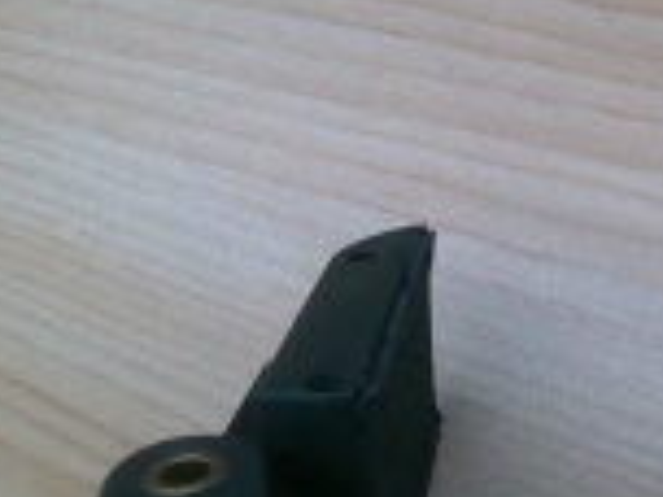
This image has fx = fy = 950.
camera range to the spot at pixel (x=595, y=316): 136 mm
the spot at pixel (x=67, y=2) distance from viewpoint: 188 mm
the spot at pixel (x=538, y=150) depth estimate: 152 mm
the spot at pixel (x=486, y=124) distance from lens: 157 mm
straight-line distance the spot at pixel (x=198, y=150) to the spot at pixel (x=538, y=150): 57 mm
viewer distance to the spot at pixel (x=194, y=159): 165 mm
